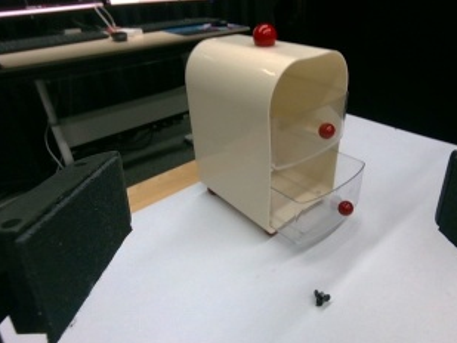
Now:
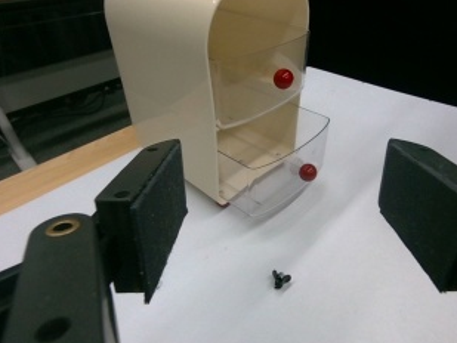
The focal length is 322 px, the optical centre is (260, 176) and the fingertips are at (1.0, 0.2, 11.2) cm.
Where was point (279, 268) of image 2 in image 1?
[320, 288]
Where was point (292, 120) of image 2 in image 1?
[331, 164]
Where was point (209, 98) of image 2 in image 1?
[267, 145]
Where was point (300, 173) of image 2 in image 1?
[339, 209]
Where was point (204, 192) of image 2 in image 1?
[256, 223]
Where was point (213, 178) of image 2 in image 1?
[265, 210]
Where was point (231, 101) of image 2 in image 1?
[283, 147]
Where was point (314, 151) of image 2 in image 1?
[351, 190]
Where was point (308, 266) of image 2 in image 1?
[346, 288]
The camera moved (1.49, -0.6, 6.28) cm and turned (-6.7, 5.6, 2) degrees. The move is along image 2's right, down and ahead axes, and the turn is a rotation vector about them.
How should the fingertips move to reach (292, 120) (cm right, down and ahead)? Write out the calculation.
Match in image 1: (331, 164)
Lens distortion: small
Without the rotation = (331, 164) rotated by (6.7, -5.6, -2) degrees = (298, 125)
Shift in x = 298 - 292 = 6 px, too small to triangulate
Depth ≈ 36.6 cm
Right of the camera = (x - centre x) · depth / focal length = (292 - 260) · 36.6 / 322 = 3.6 cm
Down from the camera = (y - centre y) · depth / focal length = (120 - 176) · 36.6 / 322 = -6.4 cm
From the fingertips = (right, down, depth) - fingertips = (3.6, -6.4, 36.6) - (1.0, 0.2, 11.2) = (2.6, -6.6, 25.4) cm
Between the fingers? no
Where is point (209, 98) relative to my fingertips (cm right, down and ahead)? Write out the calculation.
Match in image 1: (267, 145)
Lens distortion: small
Without the rotation = (267, 145) rotated by (6.7, -5.6, -2) degrees = (234, 107)
Shift in x = 234 - 209 = 25 px
Pixels from centre = 234 - 260 = -26 px
Depth = (focal length · move right - pixels from centre · move ahead) / shift = (322 · 1.49 - (-26) · 6.28) / 25 = (479.78 - (-163.28)) / 25 = 643.06 / 25 = 25.7 cm
Right of the camera = (x - centre x) · depth / focal length = (209 - 260) · 25.7 / 322 = -4.1 cm
Down from the camera = (y - centre y) · depth / focal length = (98 - 176) · 25.7 / 322 = -6.2 cm
From the fingertips = (right, down, depth) - fingertips = (-4.1, -6.2, 25.7) - (1.0, 0.2, 11.2) = (-5.1, -6.4, 14.5) cm
Between the fingers? no
